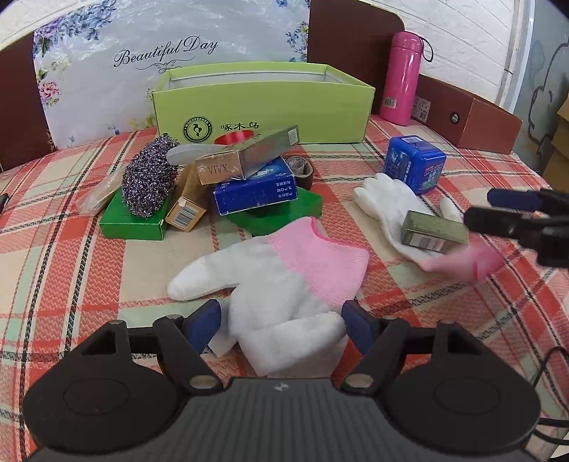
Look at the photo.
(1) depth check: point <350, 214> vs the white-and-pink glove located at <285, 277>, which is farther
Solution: point <350, 214>
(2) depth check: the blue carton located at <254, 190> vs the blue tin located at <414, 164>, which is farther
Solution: the blue tin
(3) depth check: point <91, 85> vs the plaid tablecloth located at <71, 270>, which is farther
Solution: point <91, 85>
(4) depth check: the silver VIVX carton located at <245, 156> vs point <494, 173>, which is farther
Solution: point <494, 173>
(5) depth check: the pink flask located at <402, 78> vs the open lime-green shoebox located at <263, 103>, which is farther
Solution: the pink flask
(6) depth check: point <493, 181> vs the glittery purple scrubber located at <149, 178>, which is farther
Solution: point <493, 181>
